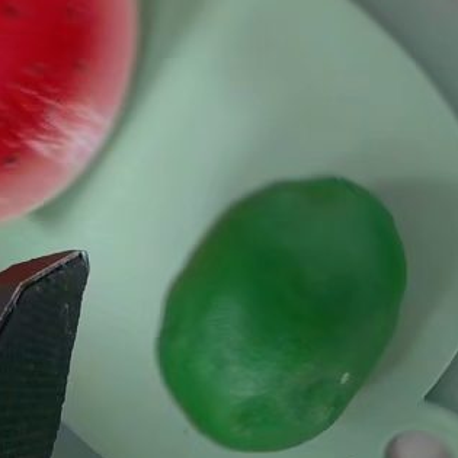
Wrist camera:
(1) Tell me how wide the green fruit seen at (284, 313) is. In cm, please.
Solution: 5.3 centimeters
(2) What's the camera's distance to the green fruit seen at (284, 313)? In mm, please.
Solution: 132 millimeters
